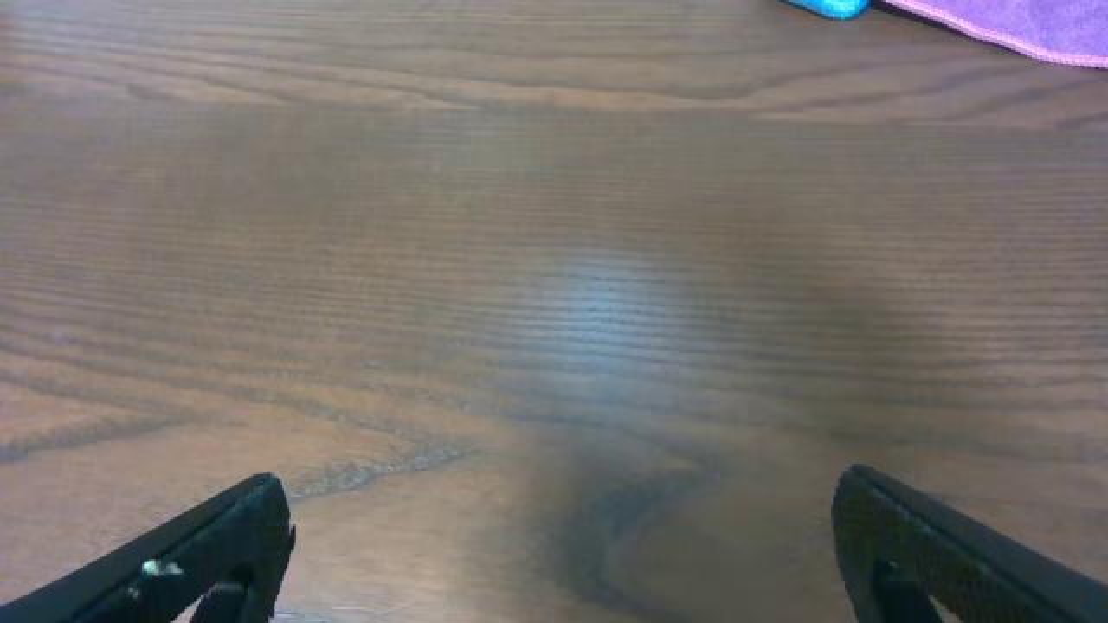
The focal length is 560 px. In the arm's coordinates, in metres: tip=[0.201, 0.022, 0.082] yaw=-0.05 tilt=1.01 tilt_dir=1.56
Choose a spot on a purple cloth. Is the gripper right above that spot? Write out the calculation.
Purple cloth: at (1051, 28)
Going straight down, the gripper lands at: (564, 588)
Offset right in the picture ≈ 0.253 m
Offset up in the picture ≈ 0.260 m
Picture right, in the arm's axes = (cos(yaw), sin(yaw)) = (cos(-0.05), sin(-0.05)) = (0.999, -0.050)
Picture up, in the arm's axes = (-sin(yaw), cos(yaw)) = (0.050, 0.999)
Move = offset right × picture right + offset up × picture up = 0.253 × (0.999, -0.050) + 0.260 × (0.050, 0.999) = (0.266, 0.247) m
Goal = tip + move = (0.201, 0.022) + (0.266, 0.247) = (0.467, 0.269) m
Length of the move = √(0.266² + 0.247²) = 0.363 m
Lined up (within 0.02 m)? 0.363 ≥ 0.02, so no
